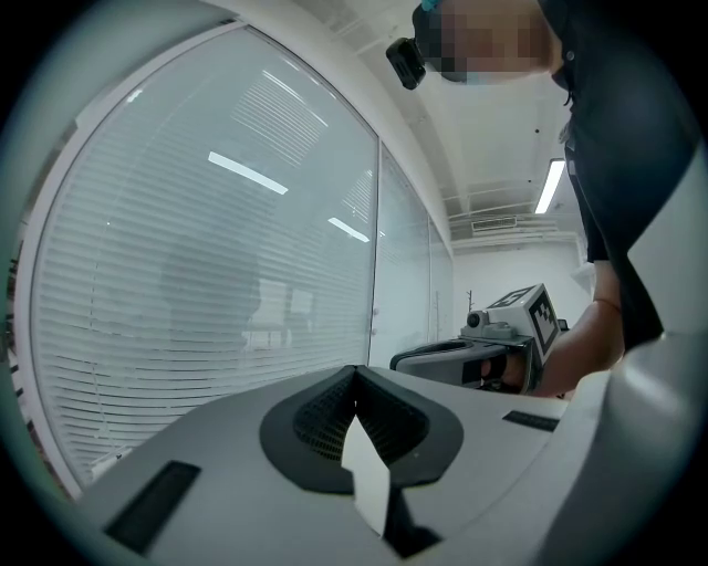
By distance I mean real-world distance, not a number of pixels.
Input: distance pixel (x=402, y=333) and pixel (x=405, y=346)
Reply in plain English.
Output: Somewhere around 0.13 m.
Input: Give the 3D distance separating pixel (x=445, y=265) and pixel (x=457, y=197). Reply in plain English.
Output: Straight line: 1.61 m.
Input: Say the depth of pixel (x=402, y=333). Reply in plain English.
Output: 1.08 m from the camera.
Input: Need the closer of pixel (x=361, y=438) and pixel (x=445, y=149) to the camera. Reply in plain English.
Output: It looks like pixel (x=361, y=438) is nearer.
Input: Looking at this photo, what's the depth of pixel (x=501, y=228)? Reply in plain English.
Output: I'd say 2.78 m.
